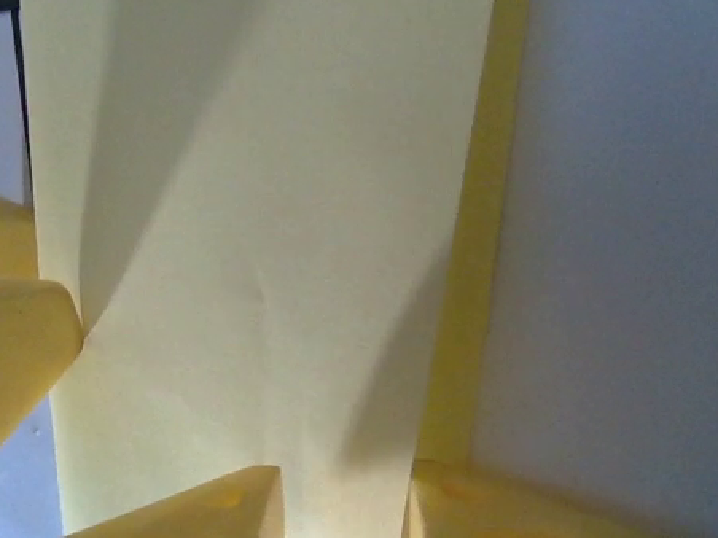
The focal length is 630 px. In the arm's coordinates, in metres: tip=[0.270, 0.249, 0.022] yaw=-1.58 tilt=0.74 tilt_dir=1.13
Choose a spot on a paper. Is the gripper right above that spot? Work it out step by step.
Paper: pixel (279, 147)
Spot straight below the gripper: (382, 467)
Gap right in the image ≈ -0.018 m
Gap up in the image ≈ 0.051 m
Image right, in the arm's axes = (cos(yaw), sin(yaw)) = (cos(-1.58), sin(-1.58)) = (-0.009, -1.000)
Image up, in the arm's axes = (-sin(yaw), cos(yaw)) = (1.000, -0.009)
Move = gap right × image right + gap up × image up = -0.018 × (-0.009, -1.000) + 0.051 × (1.000, -0.009) = (0.051, 0.018) m
Target = tip + move = (0.270, 0.249) + (0.051, 0.018) = (0.321, 0.267) m
Distance to move = √(0.051² + 0.018²) = 0.054 m
Lined up (within 0.02 m)? 0.054 ≥ 0.02, so no
